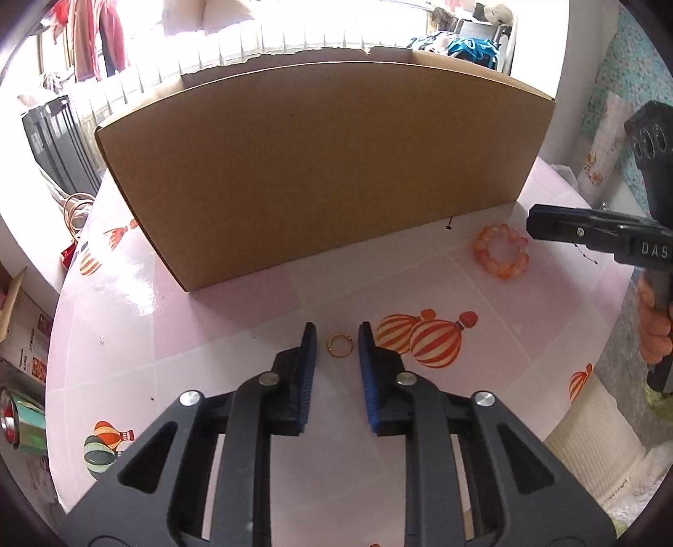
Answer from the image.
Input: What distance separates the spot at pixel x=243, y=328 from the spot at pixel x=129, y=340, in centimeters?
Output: 8.5 centimeters
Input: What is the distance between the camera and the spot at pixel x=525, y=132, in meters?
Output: 0.134 meters
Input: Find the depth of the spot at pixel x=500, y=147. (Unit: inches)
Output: 5.5 inches
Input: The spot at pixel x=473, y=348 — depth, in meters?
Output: 0.122 meters
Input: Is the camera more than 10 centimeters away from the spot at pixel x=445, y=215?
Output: yes
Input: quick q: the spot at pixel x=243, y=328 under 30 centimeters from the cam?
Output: yes
